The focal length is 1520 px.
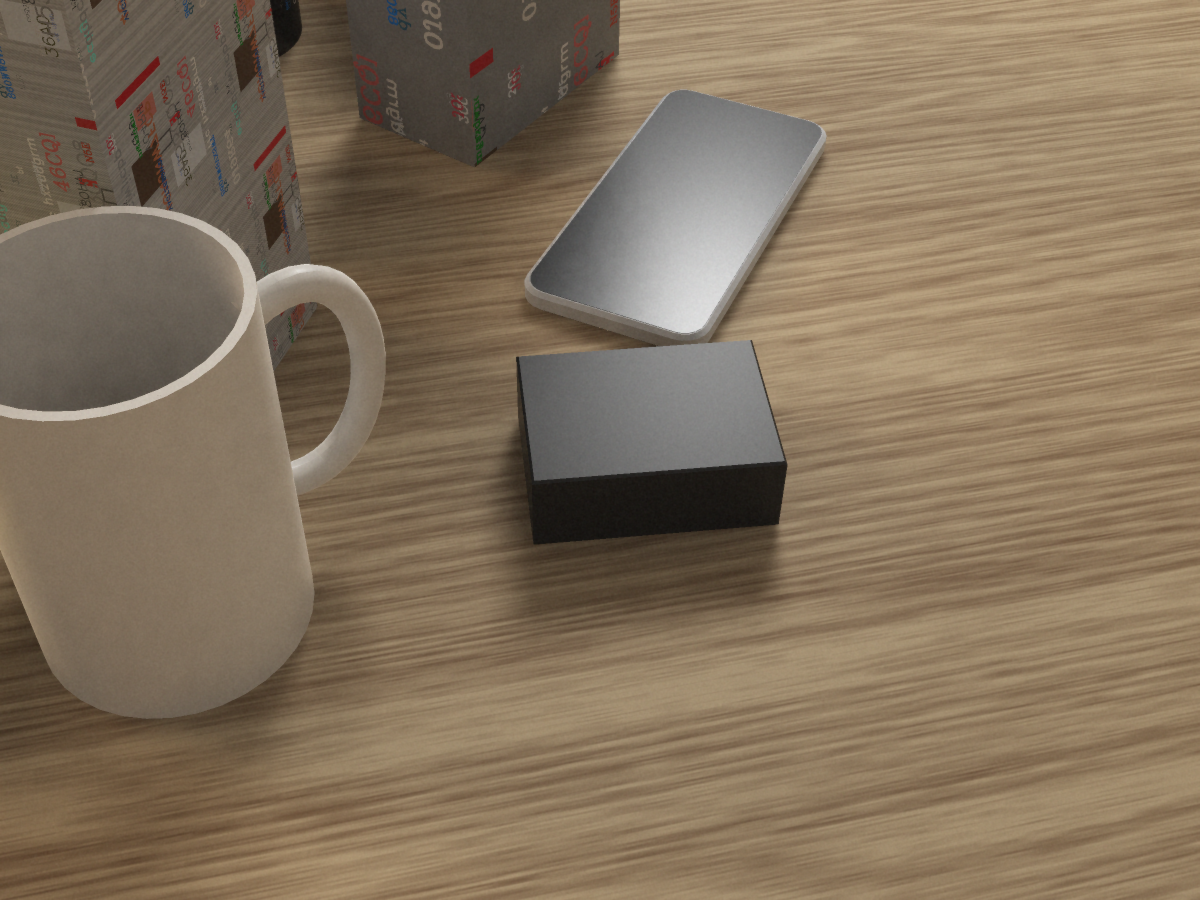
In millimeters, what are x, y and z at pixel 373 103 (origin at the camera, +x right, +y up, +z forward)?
(-90, 138, 602)

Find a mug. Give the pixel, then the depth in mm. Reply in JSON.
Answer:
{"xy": [172, 476], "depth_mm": 353}

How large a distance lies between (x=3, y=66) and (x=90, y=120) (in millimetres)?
24

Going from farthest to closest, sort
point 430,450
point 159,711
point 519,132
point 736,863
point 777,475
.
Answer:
point 519,132, point 430,450, point 777,475, point 159,711, point 736,863

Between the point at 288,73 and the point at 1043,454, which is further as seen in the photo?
the point at 288,73

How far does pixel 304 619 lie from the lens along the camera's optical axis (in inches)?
16.96

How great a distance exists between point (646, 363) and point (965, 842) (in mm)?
172

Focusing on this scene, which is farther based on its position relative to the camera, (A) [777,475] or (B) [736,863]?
(A) [777,475]

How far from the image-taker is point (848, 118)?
0.619 m

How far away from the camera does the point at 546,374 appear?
46.9 centimetres

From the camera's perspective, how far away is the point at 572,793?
1.307ft

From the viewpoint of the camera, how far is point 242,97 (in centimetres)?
44.4

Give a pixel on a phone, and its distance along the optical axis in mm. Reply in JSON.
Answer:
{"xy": [677, 220], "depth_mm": 557}

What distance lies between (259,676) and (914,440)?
21.9cm

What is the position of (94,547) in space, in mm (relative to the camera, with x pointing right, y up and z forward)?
(-120, -23, 361)

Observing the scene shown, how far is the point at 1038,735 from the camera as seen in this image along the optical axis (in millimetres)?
413

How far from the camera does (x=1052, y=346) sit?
0.524 m

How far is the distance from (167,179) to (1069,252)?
1.070ft

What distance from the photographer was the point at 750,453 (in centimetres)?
44.7
